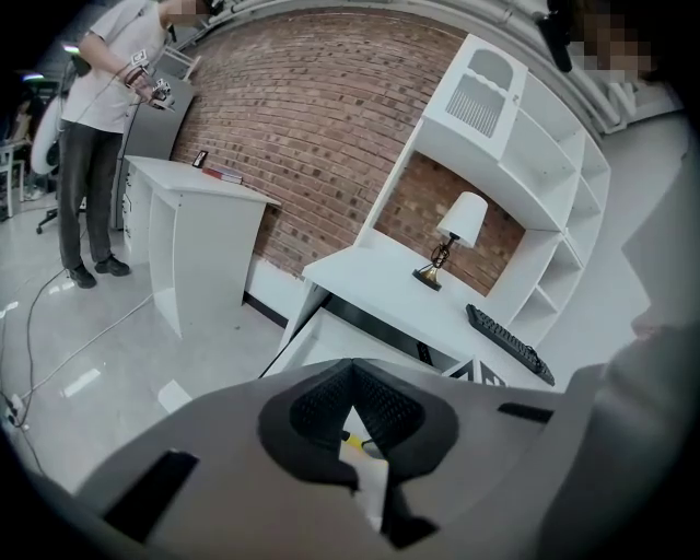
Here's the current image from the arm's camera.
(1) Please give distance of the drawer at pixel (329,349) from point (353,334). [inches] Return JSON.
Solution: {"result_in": 3.0}
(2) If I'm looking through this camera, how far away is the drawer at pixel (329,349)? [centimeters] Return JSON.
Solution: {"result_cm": 37.8}
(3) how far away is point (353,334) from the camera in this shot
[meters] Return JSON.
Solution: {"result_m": 0.356}
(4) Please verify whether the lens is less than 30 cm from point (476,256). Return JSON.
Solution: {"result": false}
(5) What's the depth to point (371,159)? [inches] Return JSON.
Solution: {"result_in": 28.3}
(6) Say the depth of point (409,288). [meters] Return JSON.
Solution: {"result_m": 0.419}
